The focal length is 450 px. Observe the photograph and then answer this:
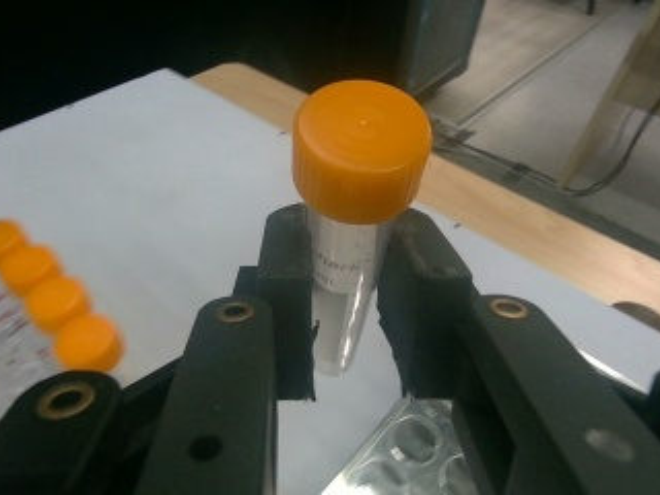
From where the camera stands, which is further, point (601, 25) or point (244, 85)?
point (601, 25)

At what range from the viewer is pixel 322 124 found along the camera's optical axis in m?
0.064

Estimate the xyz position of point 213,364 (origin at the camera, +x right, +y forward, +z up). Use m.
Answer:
(-0.016, 0.060, -0.016)

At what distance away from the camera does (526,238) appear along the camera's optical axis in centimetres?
40.3

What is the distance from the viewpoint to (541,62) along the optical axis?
2.311 metres

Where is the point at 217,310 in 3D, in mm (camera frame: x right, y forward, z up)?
(-18, 73, -10)

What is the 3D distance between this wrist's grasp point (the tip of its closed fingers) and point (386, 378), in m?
0.185

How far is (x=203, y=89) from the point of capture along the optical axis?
50.7cm

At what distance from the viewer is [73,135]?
1.415 ft

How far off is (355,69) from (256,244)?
1.228 metres

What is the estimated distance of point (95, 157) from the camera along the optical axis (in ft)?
1.346

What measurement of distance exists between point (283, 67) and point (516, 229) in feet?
4.201

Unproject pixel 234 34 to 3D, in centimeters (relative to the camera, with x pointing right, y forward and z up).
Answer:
(-31.2, 143.8, 69.3)

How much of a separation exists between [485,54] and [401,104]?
258.2cm

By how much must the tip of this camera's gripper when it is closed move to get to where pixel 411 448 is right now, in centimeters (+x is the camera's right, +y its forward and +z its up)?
(2.7, 6.5, -7.3)

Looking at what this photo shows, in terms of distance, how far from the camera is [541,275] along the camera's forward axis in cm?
34.8

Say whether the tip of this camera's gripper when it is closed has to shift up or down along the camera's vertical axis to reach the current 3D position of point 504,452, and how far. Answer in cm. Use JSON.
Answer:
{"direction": "down", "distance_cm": 2.4}

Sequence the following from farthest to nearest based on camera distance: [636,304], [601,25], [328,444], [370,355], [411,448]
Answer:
[601,25] > [636,304] > [370,355] > [328,444] > [411,448]

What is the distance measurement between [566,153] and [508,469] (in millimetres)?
1941

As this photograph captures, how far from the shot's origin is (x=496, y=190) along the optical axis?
1.471ft

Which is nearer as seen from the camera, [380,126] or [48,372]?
[380,126]

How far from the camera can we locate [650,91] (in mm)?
1230

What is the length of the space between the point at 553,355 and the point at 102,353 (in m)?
0.137

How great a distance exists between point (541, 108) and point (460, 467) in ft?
6.974

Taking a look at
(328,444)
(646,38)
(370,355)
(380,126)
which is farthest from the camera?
(646,38)

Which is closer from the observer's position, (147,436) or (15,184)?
(147,436)

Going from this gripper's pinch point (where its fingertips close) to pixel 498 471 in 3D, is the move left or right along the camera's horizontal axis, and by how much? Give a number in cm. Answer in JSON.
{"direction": "right", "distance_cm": 2.0}
